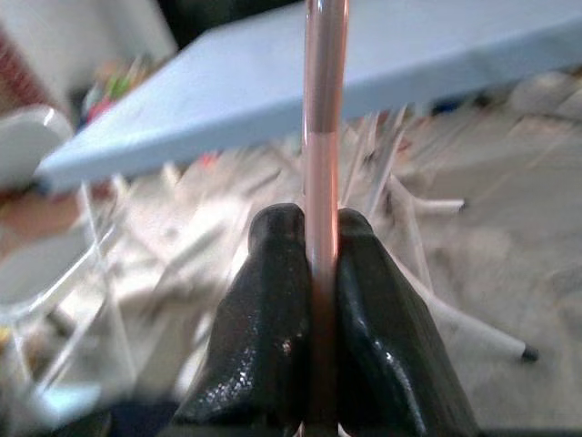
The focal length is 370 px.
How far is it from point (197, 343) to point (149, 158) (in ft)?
2.732

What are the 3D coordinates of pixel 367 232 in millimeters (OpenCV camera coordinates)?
(16, 3, 75)

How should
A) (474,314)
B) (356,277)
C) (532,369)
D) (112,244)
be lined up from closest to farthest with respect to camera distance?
1. (356,277)
2. (532,369)
3. (474,314)
4. (112,244)

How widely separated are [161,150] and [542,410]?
2.815ft

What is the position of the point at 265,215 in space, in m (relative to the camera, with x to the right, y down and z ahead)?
(-0.006, -0.001, 0.081)

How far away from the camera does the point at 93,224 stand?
971mm

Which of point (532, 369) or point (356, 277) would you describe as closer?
point (356, 277)

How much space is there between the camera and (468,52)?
331 mm

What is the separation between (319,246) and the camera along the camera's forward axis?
70 millimetres

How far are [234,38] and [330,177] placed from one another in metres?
0.835

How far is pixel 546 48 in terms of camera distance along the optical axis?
32.5cm

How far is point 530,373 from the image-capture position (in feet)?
2.568

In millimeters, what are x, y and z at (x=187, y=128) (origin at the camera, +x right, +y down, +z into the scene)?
(-116, -100, 416)

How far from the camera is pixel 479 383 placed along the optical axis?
0.799 metres

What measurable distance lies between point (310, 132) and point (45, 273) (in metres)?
1.069

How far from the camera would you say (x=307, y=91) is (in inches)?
2.82

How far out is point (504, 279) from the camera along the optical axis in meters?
0.944

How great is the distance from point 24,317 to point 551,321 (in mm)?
1189

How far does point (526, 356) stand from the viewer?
0.791 meters

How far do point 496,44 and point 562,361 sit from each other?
75.5 cm

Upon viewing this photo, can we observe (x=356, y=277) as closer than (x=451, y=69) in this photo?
Yes

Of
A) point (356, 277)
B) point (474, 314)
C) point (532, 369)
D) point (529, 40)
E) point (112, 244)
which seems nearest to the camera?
point (356, 277)

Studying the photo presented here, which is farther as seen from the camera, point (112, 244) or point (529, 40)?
point (112, 244)
